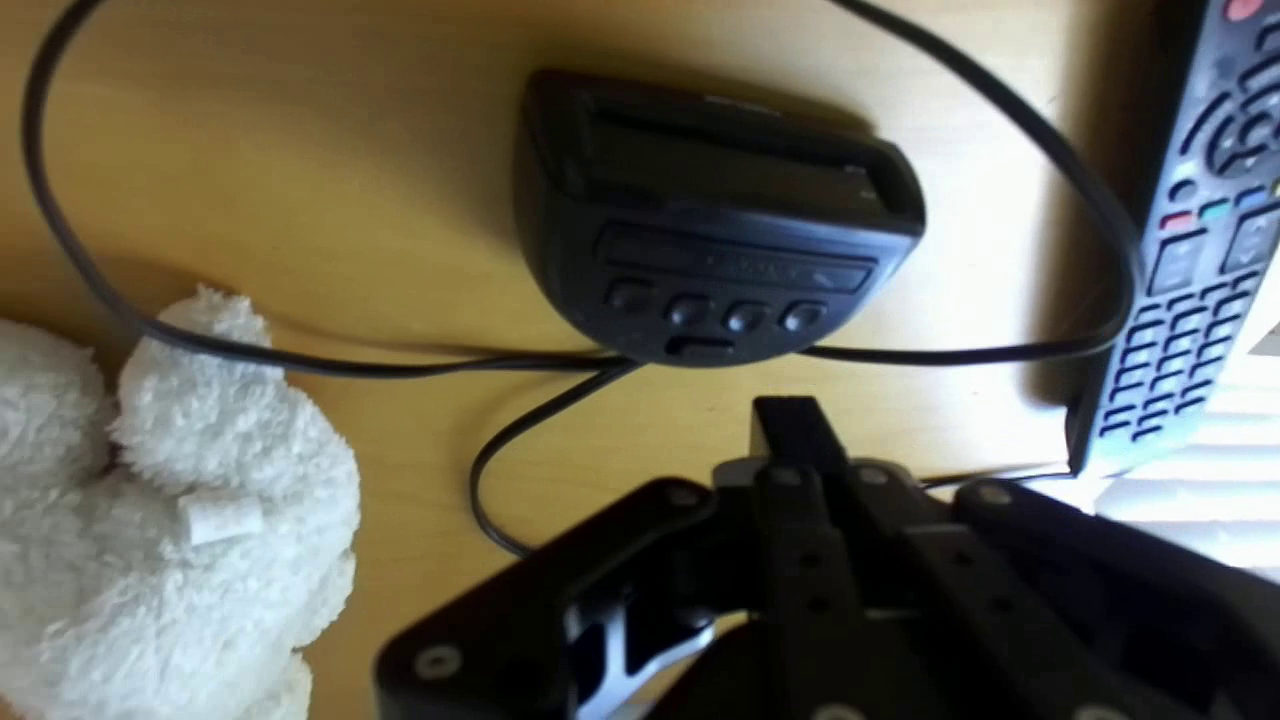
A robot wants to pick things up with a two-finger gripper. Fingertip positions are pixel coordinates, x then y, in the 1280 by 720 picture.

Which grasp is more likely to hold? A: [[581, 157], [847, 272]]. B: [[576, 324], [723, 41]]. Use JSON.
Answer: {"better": "B", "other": "finger_hits_object"}

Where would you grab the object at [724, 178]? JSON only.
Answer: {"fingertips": [[570, 335], [649, 10]]}

